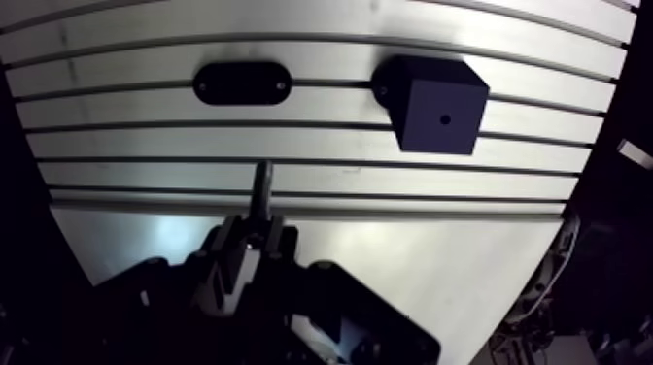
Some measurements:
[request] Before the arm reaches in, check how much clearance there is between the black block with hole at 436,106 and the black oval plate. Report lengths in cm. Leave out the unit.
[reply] 8.2
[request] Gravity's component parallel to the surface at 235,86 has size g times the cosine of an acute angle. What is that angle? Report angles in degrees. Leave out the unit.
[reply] 73
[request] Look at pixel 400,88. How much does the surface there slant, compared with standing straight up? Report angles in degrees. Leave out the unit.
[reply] 7
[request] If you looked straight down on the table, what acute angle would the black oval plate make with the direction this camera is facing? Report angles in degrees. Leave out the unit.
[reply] 87
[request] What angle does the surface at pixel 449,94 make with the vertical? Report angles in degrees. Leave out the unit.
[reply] 89
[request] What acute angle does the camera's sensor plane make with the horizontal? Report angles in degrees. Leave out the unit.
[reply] 36
